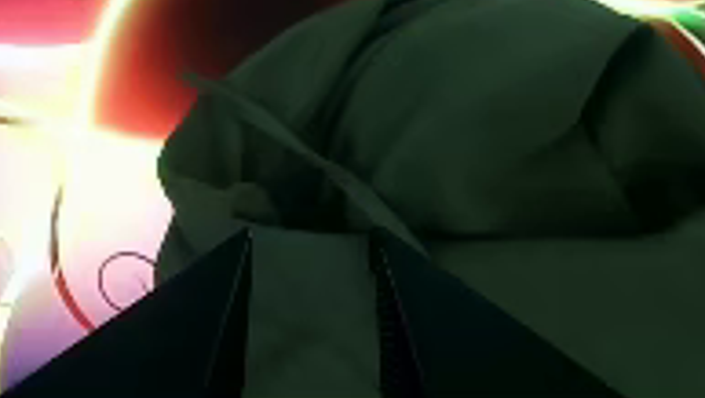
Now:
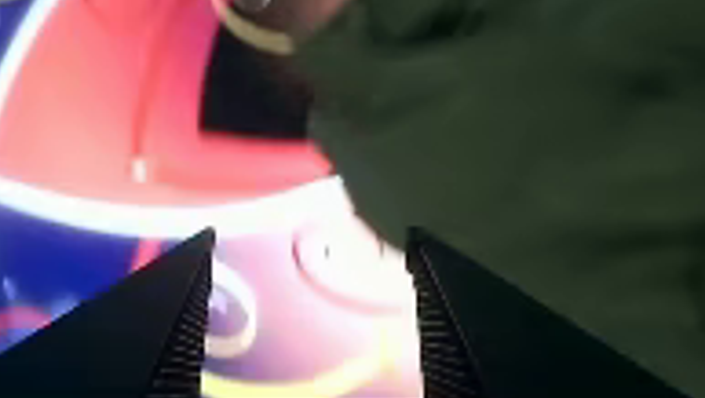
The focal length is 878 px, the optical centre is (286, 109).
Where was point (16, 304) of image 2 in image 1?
out of view
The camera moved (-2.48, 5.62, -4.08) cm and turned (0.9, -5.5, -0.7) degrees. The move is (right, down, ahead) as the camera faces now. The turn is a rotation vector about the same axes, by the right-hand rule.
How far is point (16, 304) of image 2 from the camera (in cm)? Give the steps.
Match in image 1: out of view, so can't triangulate
Estimated depth ≈ 51.6 cm
